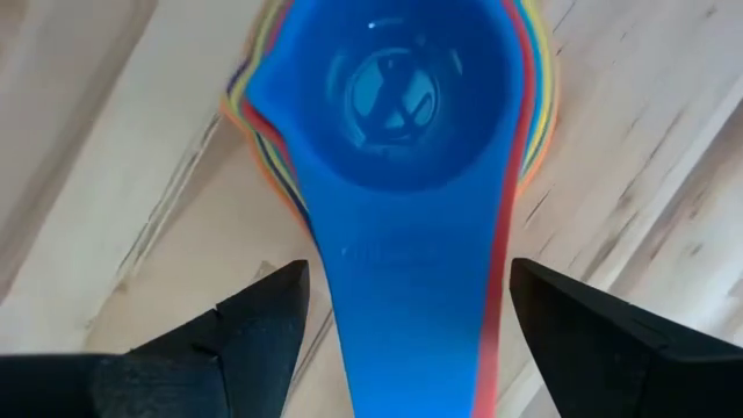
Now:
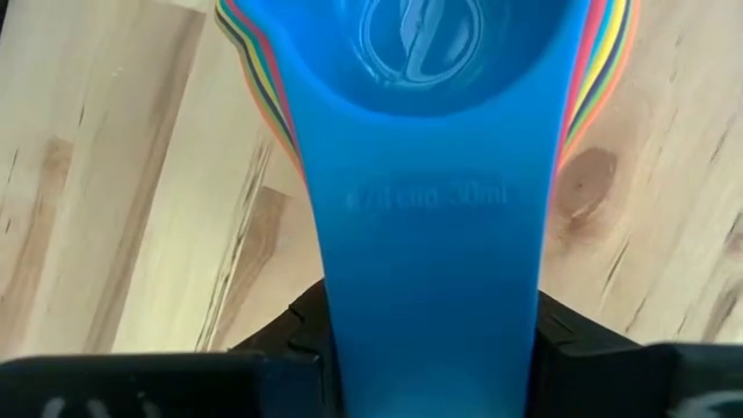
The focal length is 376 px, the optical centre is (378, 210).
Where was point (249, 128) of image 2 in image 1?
[246, 16]
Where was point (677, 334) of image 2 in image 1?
[568, 267]
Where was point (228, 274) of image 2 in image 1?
[197, 153]
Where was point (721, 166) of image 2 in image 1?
[628, 143]
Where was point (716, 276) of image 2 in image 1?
[605, 227]
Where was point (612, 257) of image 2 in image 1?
[537, 199]
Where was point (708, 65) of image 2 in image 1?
[638, 62]
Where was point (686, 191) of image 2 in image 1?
[601, 157]
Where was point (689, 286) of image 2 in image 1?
[585, 231]
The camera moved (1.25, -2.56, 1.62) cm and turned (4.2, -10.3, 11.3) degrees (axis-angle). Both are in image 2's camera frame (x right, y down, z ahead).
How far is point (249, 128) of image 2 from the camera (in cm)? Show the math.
Match in image 1: (246, 16)
Lens distortion: small
Corrected for the turn = (246, 16) rotated by (-4.2, 10.3, -11.3) degrees = (291, 79)
Disparity in y = 79 - 128 = -49 px
Pixels from centre = 79 - 210 = -131 px
Depth = (focal length * move down - pixels from centre * move ahead) / disparity = (376 * (-2.56) - (-131) * 1.62) / (-49) = (-962.56 - (-212.22)) / (-49) = -750.34 / (-49) = 15.3 cm
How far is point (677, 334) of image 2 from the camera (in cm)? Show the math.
Match in image 1: (568, 267)
Lens distortion: small
Corrected for the turn = (568, 267) rotated by (-4.2, 10.3, -11.3) degrees = (677, 253)
Disparity in y = 253 - 334 = -81 px
Pixels from centre = 253 - 210 = 43 px
Depth = (focal length * move down - pixels from centre * move ahead) / disparity = (376 * (-2.56) - 43 * 1.62) / (-81) = (-962.56 - 69.66) / (-81) = -1032.22 / (-81) = 12.7 cm
